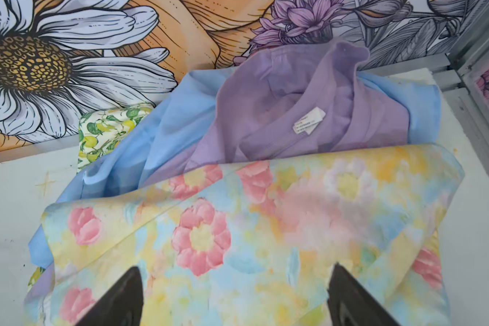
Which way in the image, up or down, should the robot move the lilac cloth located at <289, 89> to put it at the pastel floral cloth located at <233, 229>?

Down.

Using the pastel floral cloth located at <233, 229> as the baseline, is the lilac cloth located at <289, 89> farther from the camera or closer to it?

Farther.

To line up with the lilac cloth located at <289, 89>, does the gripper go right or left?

Right.

